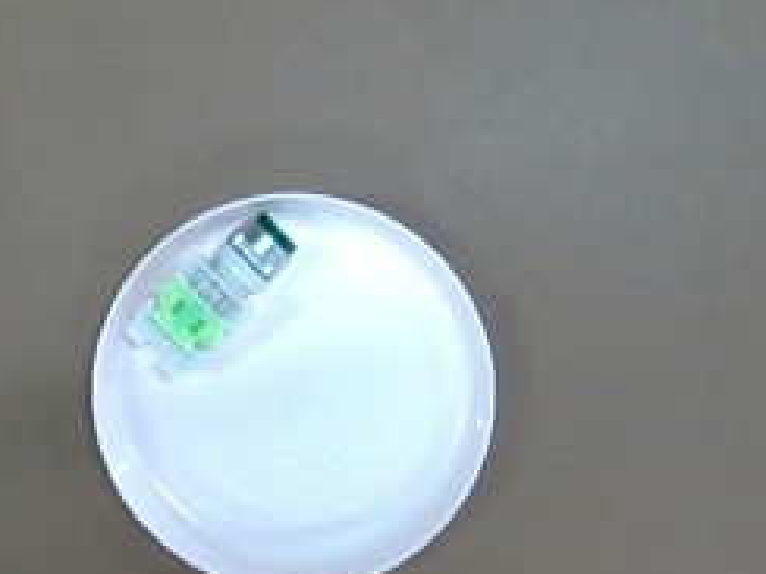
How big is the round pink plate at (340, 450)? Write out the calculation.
Physical size ≈ 18.6 cm
Opposite edges: (151, 250), (437, 536)
Size in pixels = √((437 - 151)² + (536 - 250)²) = 404 px
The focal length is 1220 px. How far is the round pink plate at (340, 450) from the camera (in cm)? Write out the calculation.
Depth = focal length · physical size / size in pixels = 1220 · 18.6 / 404 = 56.2 cm
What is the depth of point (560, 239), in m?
0.560
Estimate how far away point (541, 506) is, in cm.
58.2
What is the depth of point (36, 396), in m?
0.576
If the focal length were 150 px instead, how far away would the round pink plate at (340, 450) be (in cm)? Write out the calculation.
Depth = focal length · physical size / size in pixels = 150 · 18.6 / 404 = 6.9 cm
